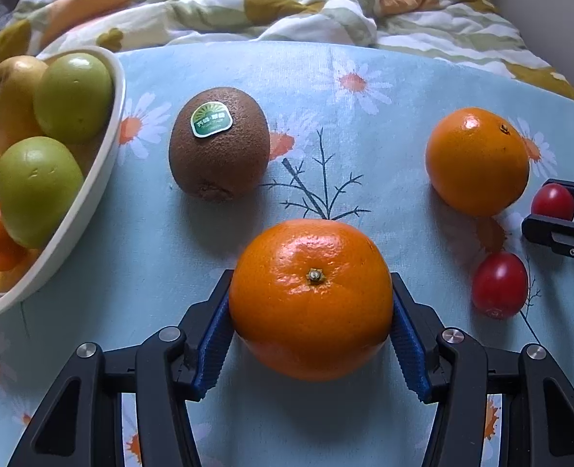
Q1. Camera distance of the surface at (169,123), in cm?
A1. approx. 16.5 cm

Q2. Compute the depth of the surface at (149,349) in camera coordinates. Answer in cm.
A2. approx. 7.3 cm

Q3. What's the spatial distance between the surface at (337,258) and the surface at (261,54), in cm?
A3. approx. 17.3 cm

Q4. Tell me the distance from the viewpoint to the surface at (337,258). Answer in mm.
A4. approx. 90 mm

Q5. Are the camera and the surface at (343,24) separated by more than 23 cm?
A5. yes

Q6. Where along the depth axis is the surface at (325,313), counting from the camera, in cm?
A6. approx. 8.2 cm

